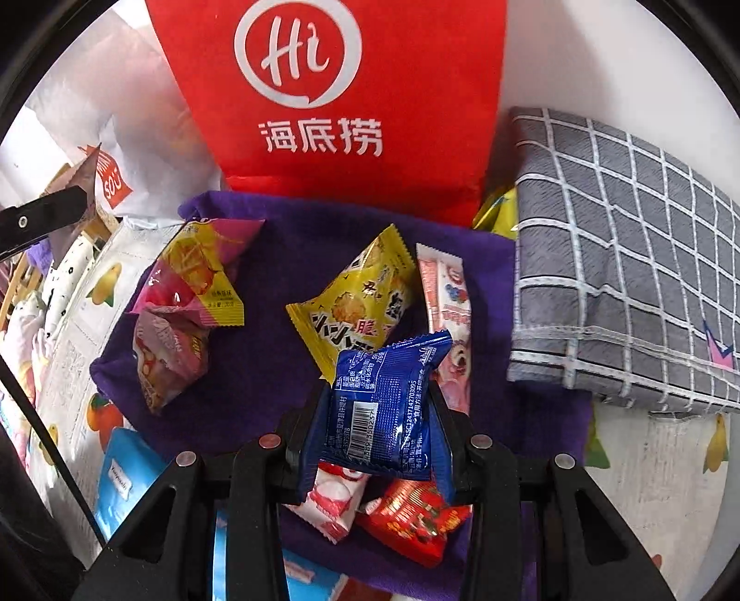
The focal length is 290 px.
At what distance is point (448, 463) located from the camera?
72 mm

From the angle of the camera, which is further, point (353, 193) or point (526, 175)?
point (353, 193)

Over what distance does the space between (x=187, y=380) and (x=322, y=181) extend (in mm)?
167

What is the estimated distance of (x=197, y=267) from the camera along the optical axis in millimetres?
173

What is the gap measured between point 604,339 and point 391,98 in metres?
0.172

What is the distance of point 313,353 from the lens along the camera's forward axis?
16.5 cm

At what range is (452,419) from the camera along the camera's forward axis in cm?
8.8

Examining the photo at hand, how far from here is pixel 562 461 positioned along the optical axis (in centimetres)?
6.3

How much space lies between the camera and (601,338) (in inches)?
4.53

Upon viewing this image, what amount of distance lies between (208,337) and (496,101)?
0.237 m

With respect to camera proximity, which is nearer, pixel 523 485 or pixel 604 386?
pixel 523 485

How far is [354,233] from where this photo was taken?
0.659ft

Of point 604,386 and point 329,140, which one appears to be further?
point 329,140

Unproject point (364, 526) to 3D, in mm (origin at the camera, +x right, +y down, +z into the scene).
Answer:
(-6, 114, 122)

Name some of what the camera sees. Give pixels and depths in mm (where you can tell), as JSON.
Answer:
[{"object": "yellow packet", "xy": [355, 301], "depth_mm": 141}, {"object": "red packet", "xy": [411, 518], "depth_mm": 111}, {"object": "blue snack packet", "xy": [386, 407], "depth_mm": 102}, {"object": "folded grey checked cloth", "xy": [619, 259]}, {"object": "pink-and-yellow packet", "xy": [198, 273], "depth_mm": 174}, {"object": "white-pink packet", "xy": [330, 506], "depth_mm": 116}]

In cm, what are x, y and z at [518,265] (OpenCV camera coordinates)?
(8.3, -2.9, 15.0)

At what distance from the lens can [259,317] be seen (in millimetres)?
194

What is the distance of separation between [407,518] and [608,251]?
0.628 ft
